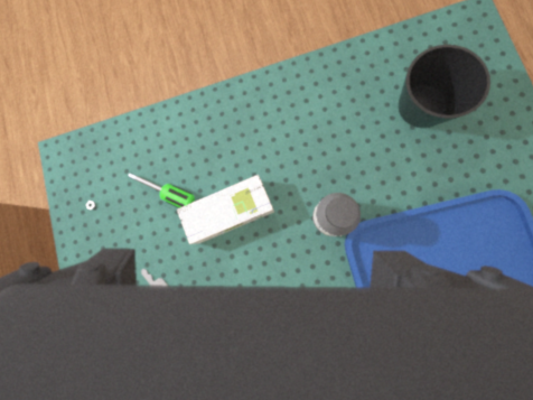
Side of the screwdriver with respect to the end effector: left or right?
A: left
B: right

A

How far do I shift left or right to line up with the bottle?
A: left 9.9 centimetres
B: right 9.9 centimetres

B

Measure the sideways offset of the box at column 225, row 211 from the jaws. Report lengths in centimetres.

Left 1.1 centimetres.

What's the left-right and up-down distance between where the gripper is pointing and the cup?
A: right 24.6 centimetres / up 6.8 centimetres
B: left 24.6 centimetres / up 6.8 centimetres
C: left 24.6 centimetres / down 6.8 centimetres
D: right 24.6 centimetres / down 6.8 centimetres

A

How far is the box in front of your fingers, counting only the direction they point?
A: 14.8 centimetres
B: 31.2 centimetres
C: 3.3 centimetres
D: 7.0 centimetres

B

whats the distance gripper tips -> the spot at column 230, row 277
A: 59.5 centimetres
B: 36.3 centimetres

B

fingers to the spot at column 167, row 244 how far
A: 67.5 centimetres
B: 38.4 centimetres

B

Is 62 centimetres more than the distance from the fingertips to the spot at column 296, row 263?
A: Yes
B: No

A

